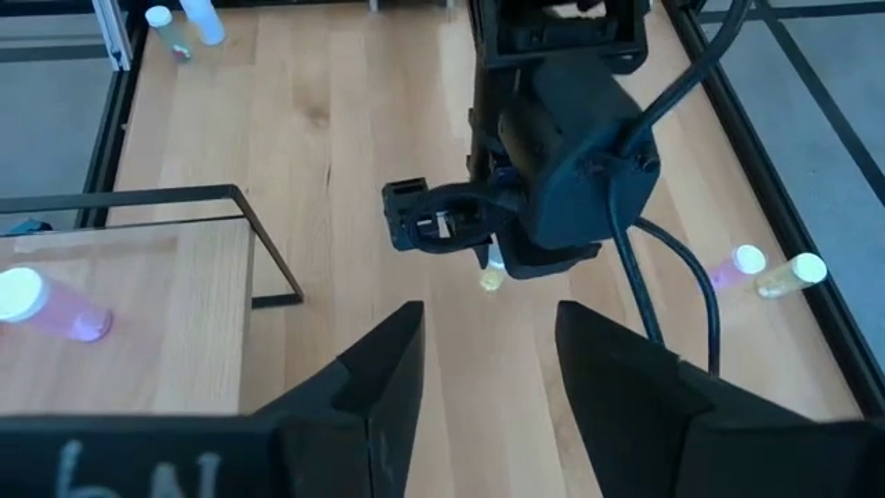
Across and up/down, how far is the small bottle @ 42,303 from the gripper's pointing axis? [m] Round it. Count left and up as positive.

0.21, -0.05

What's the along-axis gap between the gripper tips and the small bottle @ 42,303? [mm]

101

